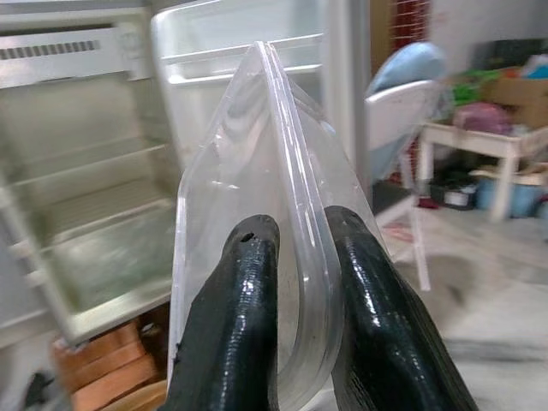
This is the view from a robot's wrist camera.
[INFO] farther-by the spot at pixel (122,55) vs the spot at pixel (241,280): 75.8 cm
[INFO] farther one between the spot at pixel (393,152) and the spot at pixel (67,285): the spot at pixel (393,152)
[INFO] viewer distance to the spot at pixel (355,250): 6.9 cm
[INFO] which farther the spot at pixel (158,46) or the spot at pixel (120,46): the spot at pixel (120,46)
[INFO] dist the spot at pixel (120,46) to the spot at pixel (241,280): 91.1 cm
